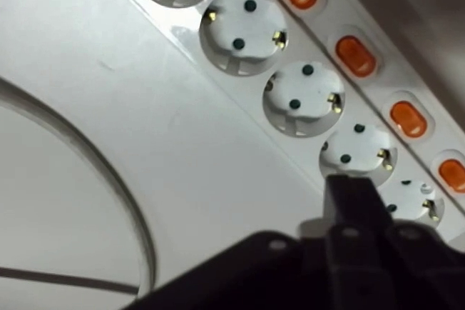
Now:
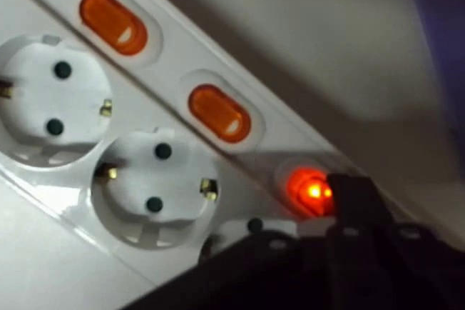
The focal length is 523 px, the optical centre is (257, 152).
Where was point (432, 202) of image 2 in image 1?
out of view
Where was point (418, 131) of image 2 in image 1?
out of view
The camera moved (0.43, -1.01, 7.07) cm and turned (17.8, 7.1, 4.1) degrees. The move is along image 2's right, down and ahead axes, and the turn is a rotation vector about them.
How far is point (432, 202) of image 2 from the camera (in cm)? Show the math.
Match in image 1: out of view, so can't triangulate
Estimated depth ≈ 21.8 cm
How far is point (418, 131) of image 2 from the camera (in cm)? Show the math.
Match in image 1: out of view, so can't triangulate
Estimated depth ≈ 21.2 cm
